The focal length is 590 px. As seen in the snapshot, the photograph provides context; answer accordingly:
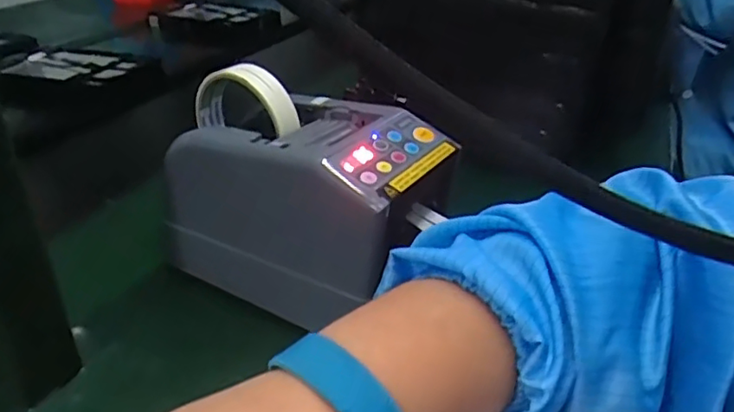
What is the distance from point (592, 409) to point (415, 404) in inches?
3.15

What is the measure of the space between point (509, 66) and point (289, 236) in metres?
0.557

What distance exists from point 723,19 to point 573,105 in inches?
20.42

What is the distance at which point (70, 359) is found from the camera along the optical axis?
0.373 m

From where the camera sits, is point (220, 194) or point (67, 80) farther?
point (67, 80)

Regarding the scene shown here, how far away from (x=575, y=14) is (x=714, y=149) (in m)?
0.689

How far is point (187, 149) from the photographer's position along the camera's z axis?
0.409 meters

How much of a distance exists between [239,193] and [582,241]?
227mm

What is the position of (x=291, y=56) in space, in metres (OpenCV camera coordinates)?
(-0.164, -0.323, 1.268)

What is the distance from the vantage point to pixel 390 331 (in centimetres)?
21.6

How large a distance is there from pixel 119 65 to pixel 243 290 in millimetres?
672

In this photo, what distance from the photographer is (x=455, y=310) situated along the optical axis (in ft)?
0.736

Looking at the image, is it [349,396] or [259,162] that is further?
[259,162]

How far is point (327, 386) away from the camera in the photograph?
0.194 meters

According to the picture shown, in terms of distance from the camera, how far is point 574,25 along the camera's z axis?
1.957ft

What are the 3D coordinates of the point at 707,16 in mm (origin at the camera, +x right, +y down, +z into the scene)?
(610, -339, 1050)

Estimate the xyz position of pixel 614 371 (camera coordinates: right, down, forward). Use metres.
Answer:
(0.097, 0.065, 0.230)

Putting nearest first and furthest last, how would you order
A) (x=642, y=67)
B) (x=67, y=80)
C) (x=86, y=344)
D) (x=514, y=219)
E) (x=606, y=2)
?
(x=514, y=219), (x=86, y=344), (x=606, y=2), (x=642, y=67), (x=67, y=80)

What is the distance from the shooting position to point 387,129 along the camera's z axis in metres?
0.389

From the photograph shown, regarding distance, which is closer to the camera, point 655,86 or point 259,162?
point 259,162

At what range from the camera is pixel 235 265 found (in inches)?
16.26

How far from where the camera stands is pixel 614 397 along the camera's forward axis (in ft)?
0.756

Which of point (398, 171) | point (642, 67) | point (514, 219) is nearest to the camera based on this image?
point (514, 219)
